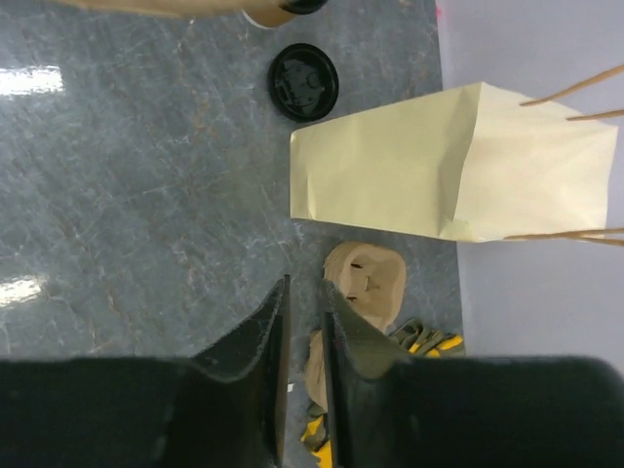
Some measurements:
Along the approach axis only, how far from the fingertips to the bag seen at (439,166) (cm)? Return JSON.
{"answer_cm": 14.3}

Measure the sideways offset of the bag from the jaws. Give it in cm. Return JSON. Use signs: + is right.
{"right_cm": 10.0}

